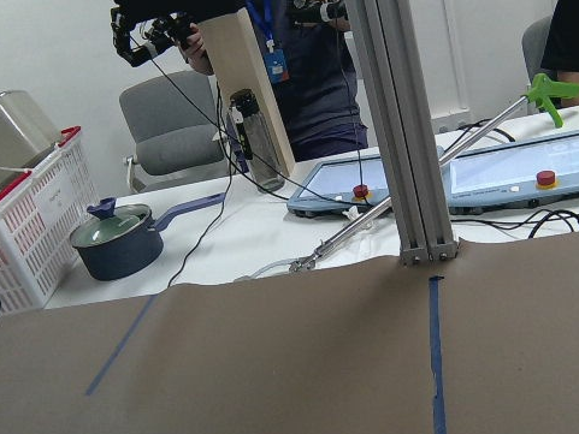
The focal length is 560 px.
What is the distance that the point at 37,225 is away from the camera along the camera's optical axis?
1.127 meters

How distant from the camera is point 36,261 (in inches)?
43.56

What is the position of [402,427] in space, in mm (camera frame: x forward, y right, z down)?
(470, 97, 180)

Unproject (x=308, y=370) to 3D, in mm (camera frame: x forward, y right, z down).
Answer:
(569, 20, 158)

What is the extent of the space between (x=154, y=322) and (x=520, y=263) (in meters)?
0.465

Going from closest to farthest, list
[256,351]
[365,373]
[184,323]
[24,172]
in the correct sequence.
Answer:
1. [365,373]
2. [256,351]
3. [184,323]
4. [24,172]

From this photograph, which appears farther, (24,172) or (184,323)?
(24,172)

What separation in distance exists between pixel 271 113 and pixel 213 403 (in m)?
0.839

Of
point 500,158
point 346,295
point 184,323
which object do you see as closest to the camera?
point 346,295

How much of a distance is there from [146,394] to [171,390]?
29 mm

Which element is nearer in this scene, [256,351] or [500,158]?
[256,351]

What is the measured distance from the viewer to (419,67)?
562mm

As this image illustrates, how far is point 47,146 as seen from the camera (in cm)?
129.0

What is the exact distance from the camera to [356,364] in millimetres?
554

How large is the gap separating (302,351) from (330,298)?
0.299 feet

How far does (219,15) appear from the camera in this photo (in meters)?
1.205

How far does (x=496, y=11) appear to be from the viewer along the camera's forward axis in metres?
2.269

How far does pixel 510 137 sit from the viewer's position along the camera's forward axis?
1.139 m

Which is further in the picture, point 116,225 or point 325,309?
point 116,225

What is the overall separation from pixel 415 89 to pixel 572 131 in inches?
24.81

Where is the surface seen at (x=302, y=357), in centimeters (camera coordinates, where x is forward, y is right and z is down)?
(58.9, 1.4, 14.9)

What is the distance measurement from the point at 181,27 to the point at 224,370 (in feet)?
3.316

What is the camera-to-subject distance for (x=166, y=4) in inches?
47.35
